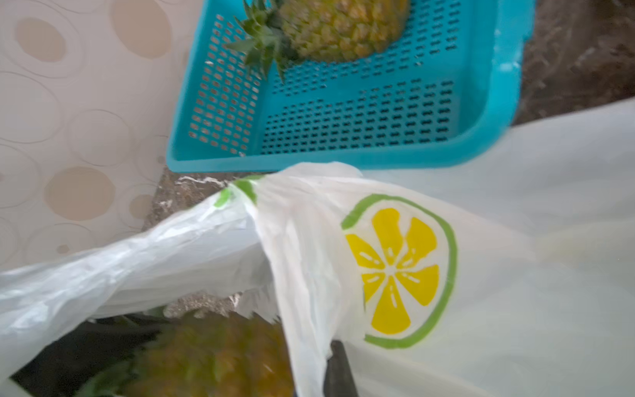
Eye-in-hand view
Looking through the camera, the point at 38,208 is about 19 inches away.
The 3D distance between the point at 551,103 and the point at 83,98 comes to 27 inches.
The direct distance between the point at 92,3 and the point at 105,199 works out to 13 inches.
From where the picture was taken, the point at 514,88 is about 5 inches away.
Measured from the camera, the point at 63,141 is 19 inches away.
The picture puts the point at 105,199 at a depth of 22 inches.
